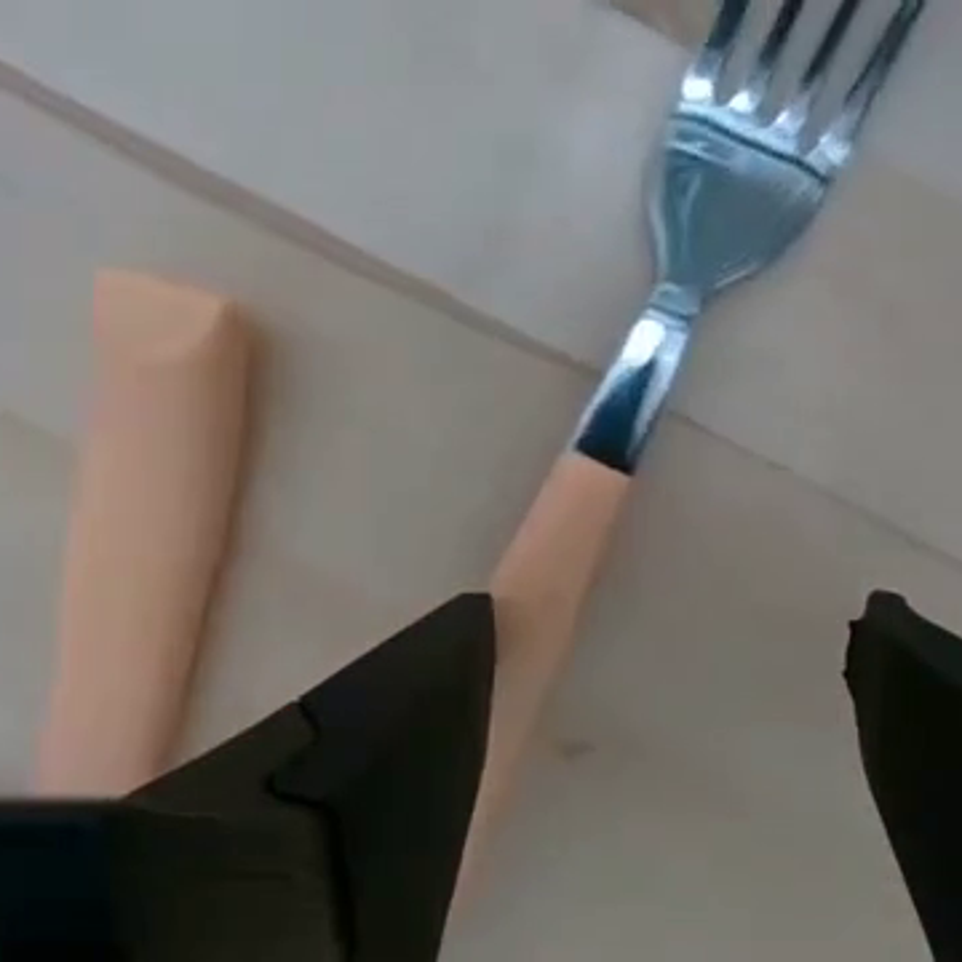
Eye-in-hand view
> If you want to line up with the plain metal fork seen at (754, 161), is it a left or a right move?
Right.
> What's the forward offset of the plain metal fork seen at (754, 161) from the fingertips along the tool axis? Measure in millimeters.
About 24 mm.
